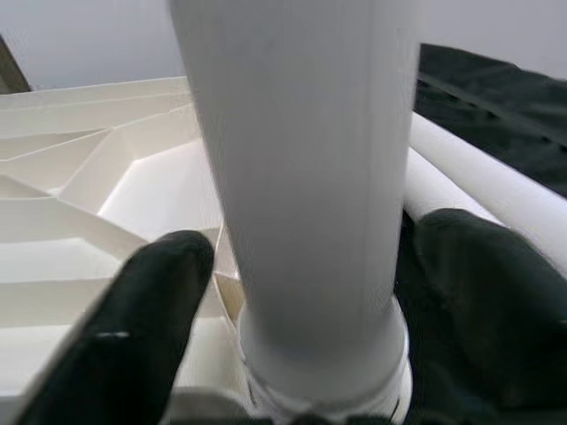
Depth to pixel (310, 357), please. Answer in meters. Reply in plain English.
The camera sees pixel (310, 357) at a depth of 0.078 meters.
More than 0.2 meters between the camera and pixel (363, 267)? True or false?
False.
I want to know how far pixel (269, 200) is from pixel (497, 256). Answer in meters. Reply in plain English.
The segment joining pixel (269, 200) and pixel (497, 256) has a length of 0.047 meters.
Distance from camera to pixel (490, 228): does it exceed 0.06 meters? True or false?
True.
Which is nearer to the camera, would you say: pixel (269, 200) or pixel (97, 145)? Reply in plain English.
Between pixel (269, 200) and pixel (97, 145), the one more in the foreground is pixel (269, 200).
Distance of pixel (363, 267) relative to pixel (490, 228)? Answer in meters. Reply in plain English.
The distance of pixel (490, 228) from pixel (363, 267) is about 0.031 meters.
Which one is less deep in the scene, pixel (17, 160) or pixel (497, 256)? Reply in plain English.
Comparing how far pixel (17, 160) and pixel (497, 256) are from the camera, the nearer is pixel (497, 256).
